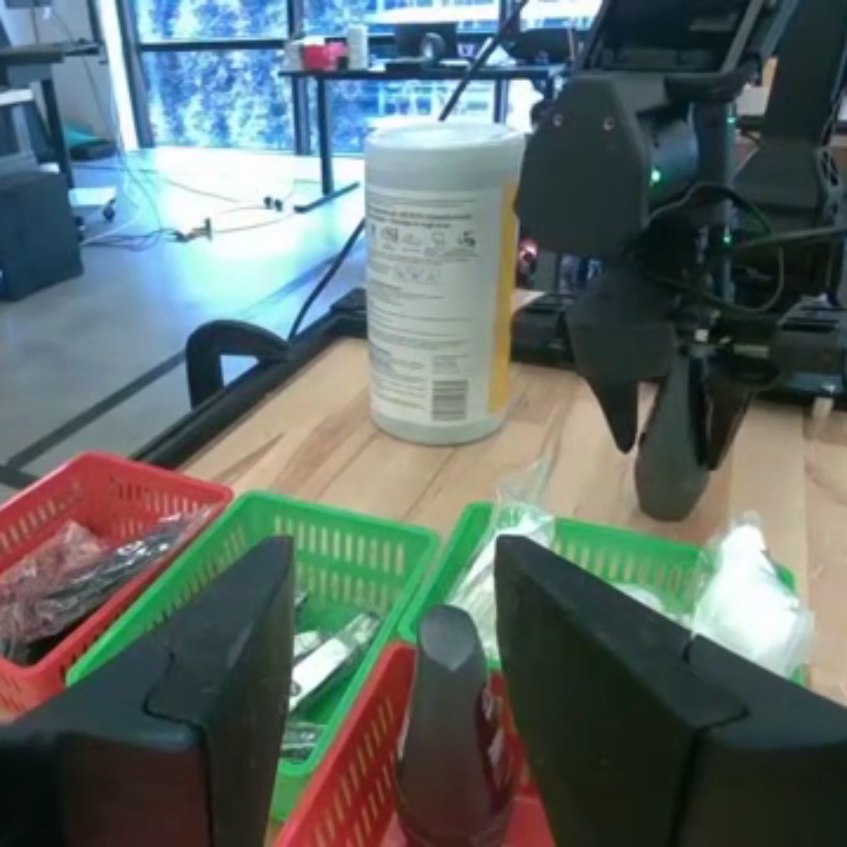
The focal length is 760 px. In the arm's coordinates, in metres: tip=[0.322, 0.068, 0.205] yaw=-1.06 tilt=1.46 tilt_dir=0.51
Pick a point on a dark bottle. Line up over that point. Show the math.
Dark bottle: pixel (455, 772)
Spot straight below the gripper: below the image
Gap right in the image: about 0.022 m
Gap up in the image: about 0.082 m
Image right, in the arm's axes = (cos(yaw), sin(yaw)) = (cos(-1.06), sin(-1.06)) = (0.489, -0.872)
Image up, in the arm's axes = (-sin(yaw), cos(yaw)) = (0.872, 0.489)
Move = gap right * image right + gap up * image up = 0.022 * (0.489, -0.872) + 0.082 * (0.872, 0.489) = (0.082, 0.021) m
Goal = tip + move = (0.322, 0.068) + (0.082, 0.021) = (0.404, 0.089) m
Distance to move = sqrt(0.082^2 + 0.021^2) = 0.085 m
Lined up to begin with (within 0.02 m)? 0.085 >= 0.02, so no
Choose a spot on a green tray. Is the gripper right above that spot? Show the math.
Green tray: pixel (365, 556)
Spot straight below the gripper: below the image
Gap right in the image: about -0.004 m
Gap up in the image: about 0.237 m
Image right, in the arm's axes = (cos(yaw), sin(yaw)) = (cos(-1.06), sin(-1.06)) = (0.489, -0.872)
Image up, in the arm's axes = (-sin(yaw), cos(yaw)) = (0.872, 0.489)
Move = gap right * image right + gap up * image up = -0.004 * (0.489, -0.872) + 0.237 * (0.872, 0.489) = (0.205, 0.119) m
Goal = tip + move = (0.322, 0.068) + (0.205, 0.119) = (0.527, 0.187) m
Distance to move = sqrt(0.205^2 + 0.119^2) = 0.237 m
Lined up (within 0.02 m)? 0.237 >= 0.02, so no
